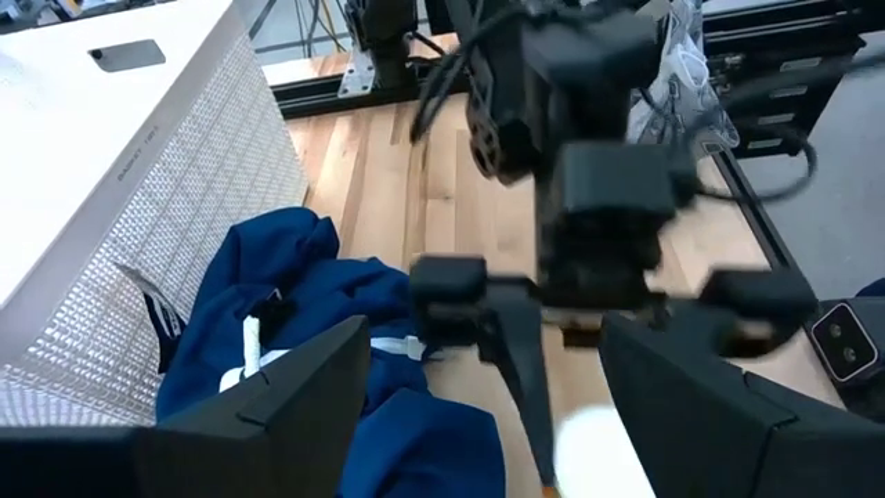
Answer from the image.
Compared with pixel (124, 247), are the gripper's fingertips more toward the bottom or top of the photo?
The gripper's fingertips are closer to the bottom edge than pixel (124, 247).

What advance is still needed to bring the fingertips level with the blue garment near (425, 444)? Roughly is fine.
That'd be 3 in.

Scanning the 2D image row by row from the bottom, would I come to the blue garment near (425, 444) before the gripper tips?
Yes.

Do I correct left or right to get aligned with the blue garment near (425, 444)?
For the blue garment near (425, 444), it's left.

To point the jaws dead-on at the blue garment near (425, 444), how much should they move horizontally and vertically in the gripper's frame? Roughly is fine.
The gripper should go 1 in to the left and 4 in down.

